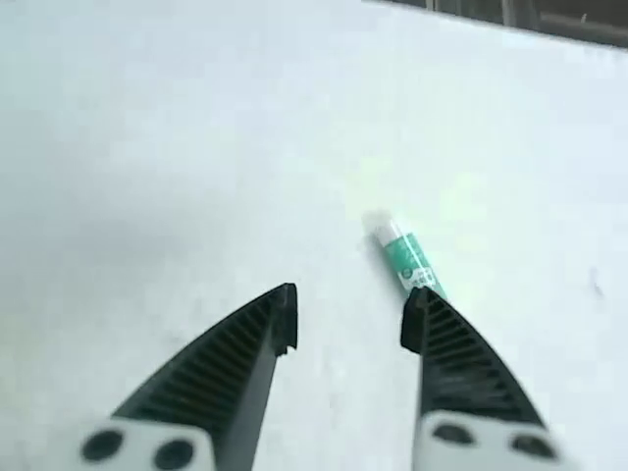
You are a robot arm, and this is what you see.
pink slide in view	NO.
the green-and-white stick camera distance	27cm.
